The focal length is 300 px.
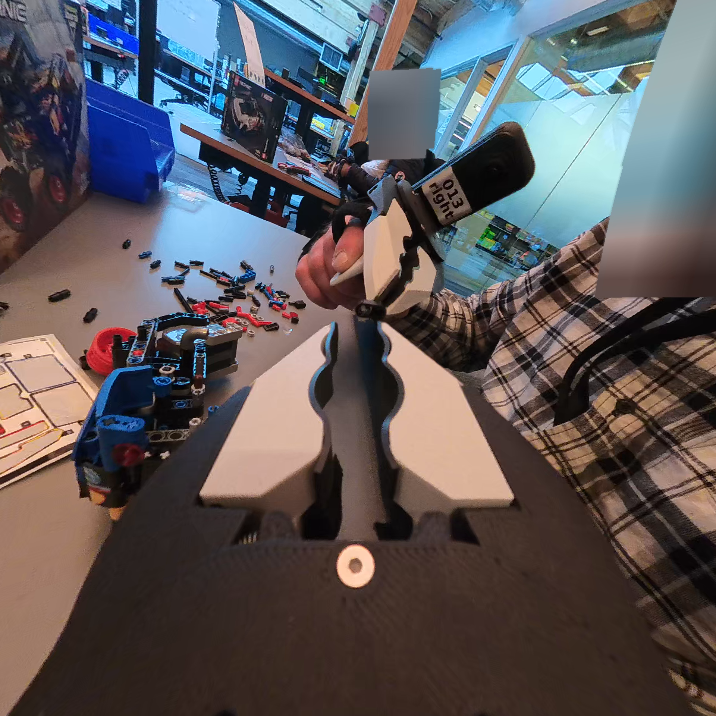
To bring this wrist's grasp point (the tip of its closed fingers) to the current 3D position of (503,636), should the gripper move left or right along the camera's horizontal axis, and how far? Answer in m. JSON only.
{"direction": "right", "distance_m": 0.020}

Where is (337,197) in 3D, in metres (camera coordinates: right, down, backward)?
(-0.105, -0.826, -1.549)

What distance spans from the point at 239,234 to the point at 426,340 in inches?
14.36

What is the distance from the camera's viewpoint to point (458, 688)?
38 millimetres

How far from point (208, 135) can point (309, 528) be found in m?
1.729

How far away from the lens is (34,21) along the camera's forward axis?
0.786ft

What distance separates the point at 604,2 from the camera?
2242 millimetres

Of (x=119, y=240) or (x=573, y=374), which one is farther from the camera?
(x=119, y=240)

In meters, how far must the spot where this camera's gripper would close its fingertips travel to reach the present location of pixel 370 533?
0.150

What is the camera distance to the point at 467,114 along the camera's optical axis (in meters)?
4.188

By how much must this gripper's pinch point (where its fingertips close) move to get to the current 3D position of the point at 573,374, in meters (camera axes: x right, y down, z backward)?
(0.189, 0.030, -0.112)

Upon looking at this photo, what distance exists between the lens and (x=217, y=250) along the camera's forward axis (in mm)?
437

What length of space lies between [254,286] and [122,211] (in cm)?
21.1

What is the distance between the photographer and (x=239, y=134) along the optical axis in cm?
150.9

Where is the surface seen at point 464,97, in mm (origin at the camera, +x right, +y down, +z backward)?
(1466, -3569, -4122)

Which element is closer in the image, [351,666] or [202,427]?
[351,666]

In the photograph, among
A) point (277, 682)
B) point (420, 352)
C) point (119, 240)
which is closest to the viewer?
point (277, 682)

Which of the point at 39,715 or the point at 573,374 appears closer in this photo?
the point at 39,715

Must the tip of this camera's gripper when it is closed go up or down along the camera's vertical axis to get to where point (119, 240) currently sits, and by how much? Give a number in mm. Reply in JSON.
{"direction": "up", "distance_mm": 123}

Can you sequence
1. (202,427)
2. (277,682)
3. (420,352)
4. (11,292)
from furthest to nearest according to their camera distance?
(11,292) > (420,352) > (202,427) > (277,682)

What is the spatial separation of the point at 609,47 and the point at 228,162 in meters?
3.739

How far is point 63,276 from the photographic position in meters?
0.275

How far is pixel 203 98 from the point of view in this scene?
456.6 centimetres

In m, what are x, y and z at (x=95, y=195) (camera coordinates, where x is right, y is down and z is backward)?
(-0.360, -0.223, -0.412)

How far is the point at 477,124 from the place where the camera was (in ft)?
11.503

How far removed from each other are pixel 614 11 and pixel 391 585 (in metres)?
3.909

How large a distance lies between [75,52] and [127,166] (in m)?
0.116
